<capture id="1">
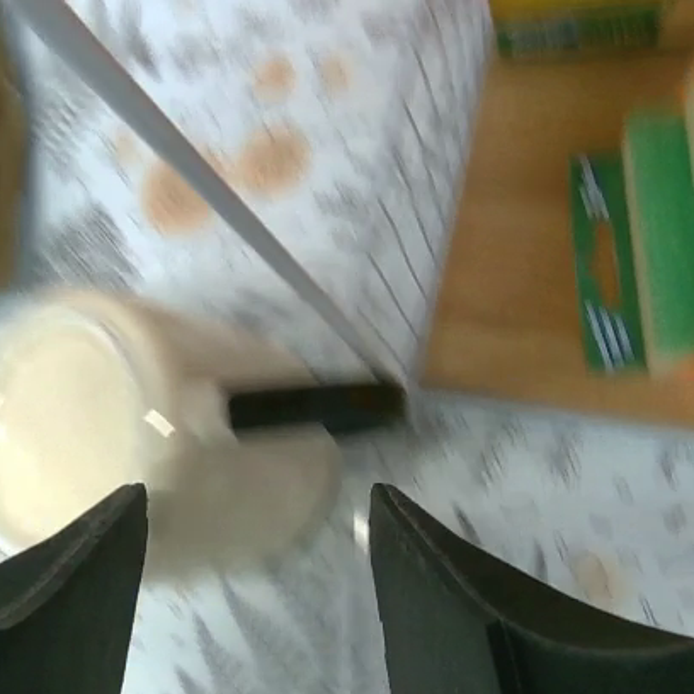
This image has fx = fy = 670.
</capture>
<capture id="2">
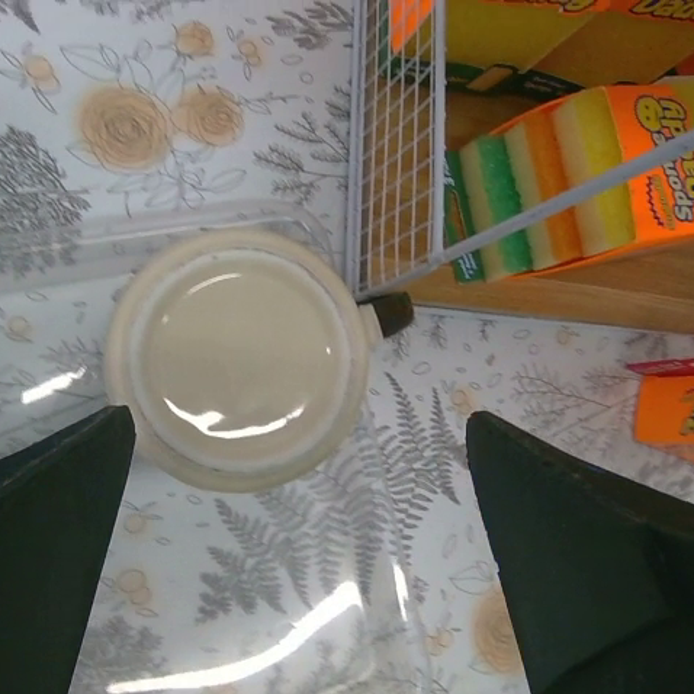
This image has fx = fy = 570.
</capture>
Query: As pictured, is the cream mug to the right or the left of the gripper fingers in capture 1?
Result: left
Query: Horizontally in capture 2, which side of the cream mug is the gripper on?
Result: right
